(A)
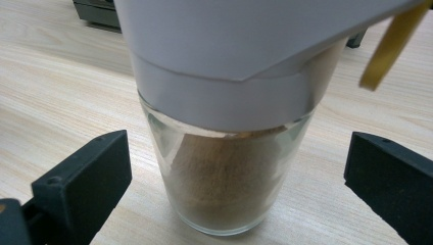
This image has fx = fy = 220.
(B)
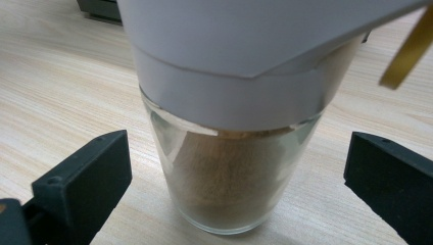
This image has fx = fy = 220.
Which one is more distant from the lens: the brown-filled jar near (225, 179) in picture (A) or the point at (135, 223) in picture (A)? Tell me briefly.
The point at (135, 223) in picture (A) is the more distant one.
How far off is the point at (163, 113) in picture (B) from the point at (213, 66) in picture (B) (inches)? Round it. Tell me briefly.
Straight line: 1 inch.
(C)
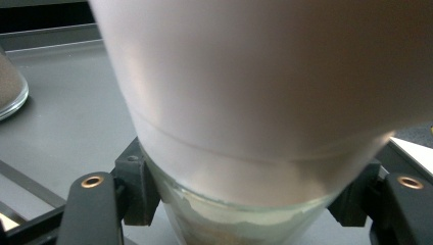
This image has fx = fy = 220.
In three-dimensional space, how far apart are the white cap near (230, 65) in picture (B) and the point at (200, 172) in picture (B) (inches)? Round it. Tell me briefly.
Somewhere around 2 inches.
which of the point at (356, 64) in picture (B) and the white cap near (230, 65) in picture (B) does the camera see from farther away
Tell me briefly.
The farther one is the point at (356, 64) in picture (B).
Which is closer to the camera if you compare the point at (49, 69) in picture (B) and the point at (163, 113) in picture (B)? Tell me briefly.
It's the point at (163, 113) in picture (B).
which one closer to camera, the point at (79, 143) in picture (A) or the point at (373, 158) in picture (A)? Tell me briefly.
the point at (373, 158) in picture (A)
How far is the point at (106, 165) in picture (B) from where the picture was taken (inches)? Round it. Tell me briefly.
Its depth is about 3 inches.
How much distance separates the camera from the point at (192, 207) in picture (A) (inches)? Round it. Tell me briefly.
Roughly 4 inches.
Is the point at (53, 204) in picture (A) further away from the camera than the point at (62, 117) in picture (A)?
no
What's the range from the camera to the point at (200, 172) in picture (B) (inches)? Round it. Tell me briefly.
Approximately 3 inches.
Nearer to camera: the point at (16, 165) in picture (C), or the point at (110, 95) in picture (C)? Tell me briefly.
The point at (16, 165) in picture (C) is closest.
